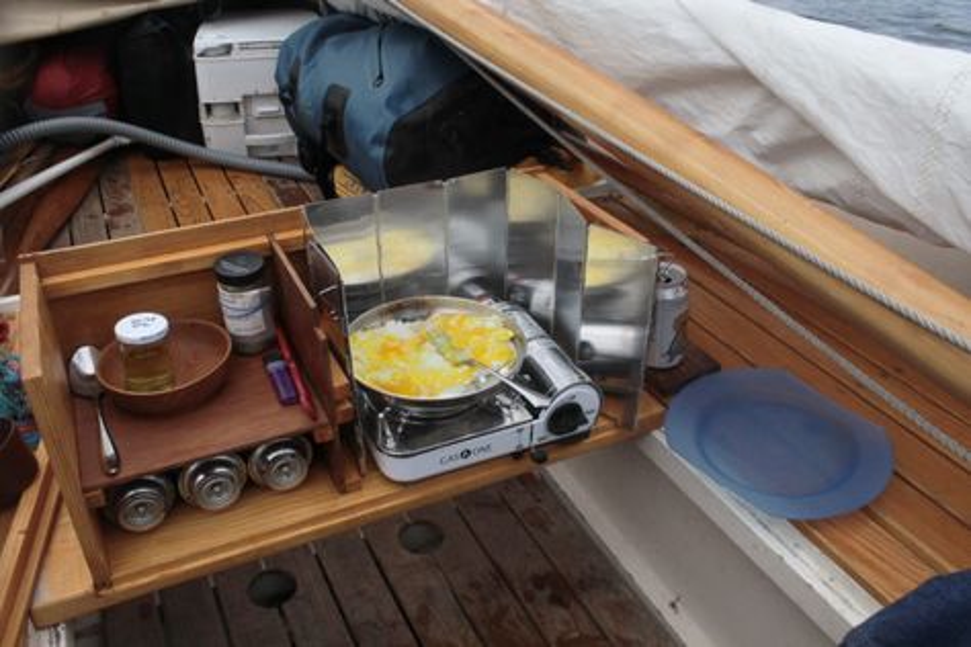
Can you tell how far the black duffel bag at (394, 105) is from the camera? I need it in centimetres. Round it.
234
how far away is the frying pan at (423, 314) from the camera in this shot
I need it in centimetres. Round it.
182
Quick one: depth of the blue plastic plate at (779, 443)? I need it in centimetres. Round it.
170
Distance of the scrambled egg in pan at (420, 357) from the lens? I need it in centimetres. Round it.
172
